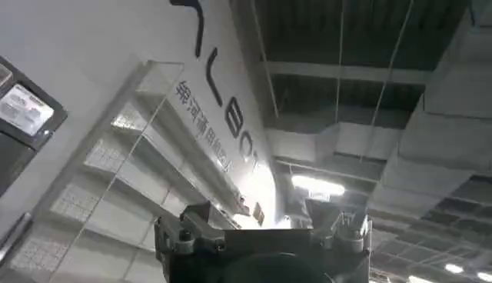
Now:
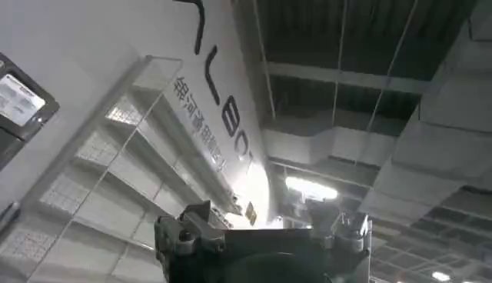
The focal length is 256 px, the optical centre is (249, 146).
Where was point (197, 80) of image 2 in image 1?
[199, 83]
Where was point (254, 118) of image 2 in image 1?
[257, 118]
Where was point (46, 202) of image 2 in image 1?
[57, 211]
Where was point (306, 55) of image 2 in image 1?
[306, 52]
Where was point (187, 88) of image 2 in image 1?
[189, 91]
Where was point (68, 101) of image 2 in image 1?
[74, 109]
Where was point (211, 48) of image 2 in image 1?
[211, 51]
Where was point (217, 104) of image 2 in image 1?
[220, 105]
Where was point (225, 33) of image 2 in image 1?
[224, 35]
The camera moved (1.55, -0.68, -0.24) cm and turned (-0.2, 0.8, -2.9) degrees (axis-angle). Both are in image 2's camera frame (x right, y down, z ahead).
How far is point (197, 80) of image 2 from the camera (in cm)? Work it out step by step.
Match in image 1: (199, 83)
Lens distortion: small
Corrected for the turn = (199, 83) rotated by (0.2, -0.8, 2.9) degrees = (199, 79)
Shift in x = 199 - 197 = 2 px, too small to triangulate
Depth by eye ≈ 282.4 cm
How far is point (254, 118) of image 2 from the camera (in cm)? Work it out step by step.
Match in image 1: (257, 118)
Lens distortion: small
Corrected for the turn = (257, 118) rotated by (0.2, -0.8, 2.9) degrees = (255, 117)
Shift in x = 255 - 254 = 1 px, too small to triangulate
Depth by eye ≈ 480.2 cm
